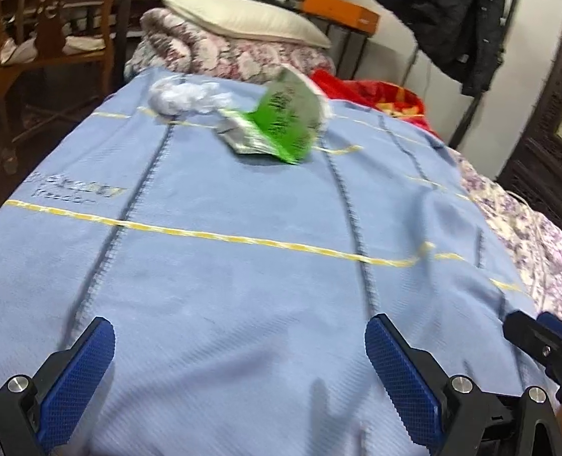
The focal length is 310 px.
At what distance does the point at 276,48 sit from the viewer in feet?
3.415

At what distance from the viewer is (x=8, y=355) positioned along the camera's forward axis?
93 millimetres

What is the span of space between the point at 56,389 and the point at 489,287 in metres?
0.300

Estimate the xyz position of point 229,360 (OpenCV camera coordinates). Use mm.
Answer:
(-23, 63, 135)

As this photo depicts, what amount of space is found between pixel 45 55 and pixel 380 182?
3.275 ft

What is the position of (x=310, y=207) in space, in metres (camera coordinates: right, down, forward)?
(0.023, -0.016, 0.244)

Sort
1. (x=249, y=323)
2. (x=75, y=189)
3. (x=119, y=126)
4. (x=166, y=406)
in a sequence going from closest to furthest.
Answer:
(x=166, y=406)
(x=249, y=323)
(x=75, y=189)
(x=119, y=126)

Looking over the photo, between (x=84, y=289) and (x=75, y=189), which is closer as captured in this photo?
(x=84, y=289)

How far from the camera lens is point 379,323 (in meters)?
0.105

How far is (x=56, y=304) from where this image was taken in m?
0.123

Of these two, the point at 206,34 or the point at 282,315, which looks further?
the point at 206,34

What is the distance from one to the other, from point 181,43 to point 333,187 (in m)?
0.868

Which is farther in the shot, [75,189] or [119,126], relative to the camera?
[119,126]

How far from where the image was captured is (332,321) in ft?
0.557

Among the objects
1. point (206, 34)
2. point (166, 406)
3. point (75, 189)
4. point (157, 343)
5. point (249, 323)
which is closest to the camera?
point (166, 406)

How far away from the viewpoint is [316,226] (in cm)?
23.0

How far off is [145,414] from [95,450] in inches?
1.16

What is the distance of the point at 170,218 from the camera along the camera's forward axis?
0.637 ft

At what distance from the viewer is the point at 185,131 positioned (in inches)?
11.14

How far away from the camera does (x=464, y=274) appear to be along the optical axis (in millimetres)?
229

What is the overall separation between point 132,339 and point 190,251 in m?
0.067

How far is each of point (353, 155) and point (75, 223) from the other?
0.900ft

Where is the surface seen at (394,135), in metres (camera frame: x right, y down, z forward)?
(0.182, -0.144, 0.452)
